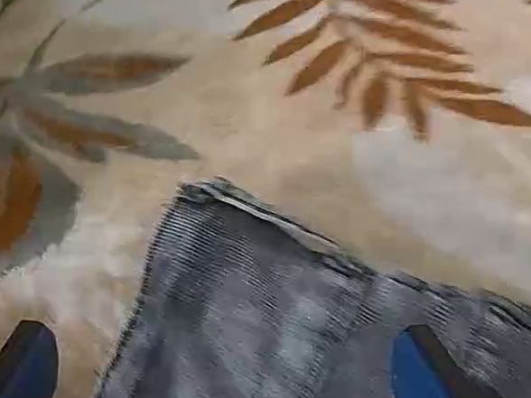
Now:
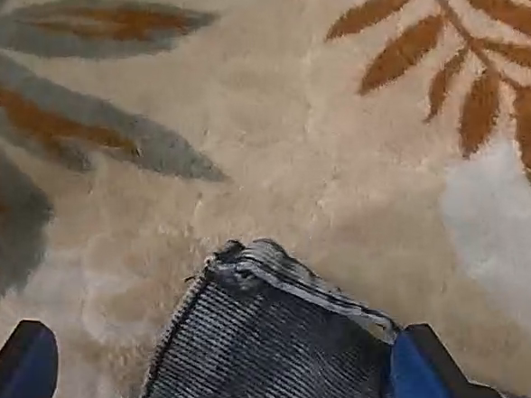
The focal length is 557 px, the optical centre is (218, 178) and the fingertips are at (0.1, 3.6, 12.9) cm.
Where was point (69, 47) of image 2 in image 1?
[88, 87]
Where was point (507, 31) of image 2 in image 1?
[394, 44]
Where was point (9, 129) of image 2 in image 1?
[48, 141]
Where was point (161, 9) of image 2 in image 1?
[151, 57]
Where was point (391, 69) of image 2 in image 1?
[310, 78]
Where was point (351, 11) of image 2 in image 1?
[280, 45]
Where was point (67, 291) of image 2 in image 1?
[92, 243]
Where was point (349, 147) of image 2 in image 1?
[284, 130]
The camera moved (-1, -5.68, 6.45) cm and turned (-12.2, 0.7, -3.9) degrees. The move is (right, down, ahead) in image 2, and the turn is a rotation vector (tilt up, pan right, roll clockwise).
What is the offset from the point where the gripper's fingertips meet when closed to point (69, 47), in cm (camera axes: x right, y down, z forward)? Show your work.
Same point in image 1: (88, 87)
Lens distortion: small
With the camera's turn undone = (88, 87) rotated by (12.2, -0.7, 3.9) degrees = (84, -51)
Disparity in y = -51 − 47 = -98 px
Pixels from centre = -51 − 178 = -229 px
Depth = (focal length × move down − pixels from centre × move ahead) / disparity = (557 × (-5.68) − (-229) × 6.45) / (-98) = (-3163.76 − (-1477.05)) / (-98) = -1686.71 / (-98) = 17.2 cm
Right of the camera ≈ -4.8 cm
Down from the camera ≈ -4.2 cm
From the fingertips = (right, down, depth) − fingertips = (-4.8, -4.2, 17.2) − (0.1, 3.6, 12.9) = (-4.9, -7.8, 4.3) cm
Between the fingers? no
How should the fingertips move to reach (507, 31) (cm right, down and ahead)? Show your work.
Same point in image 1: (394, 44)
Lens distortion: too large to triangulate
Depth ≈ 15.6 cm
Right of the camera ≈ 9.2 cm
Down from the camera ≈ -4.7 cm
From the fingertips = (right, down, depth) − fingertips = (9.2, -4.7, 15.6) − (0.1, 3.6, 12.9) = (9.1, -8.3, 2.7) cm
Between the fingers? no
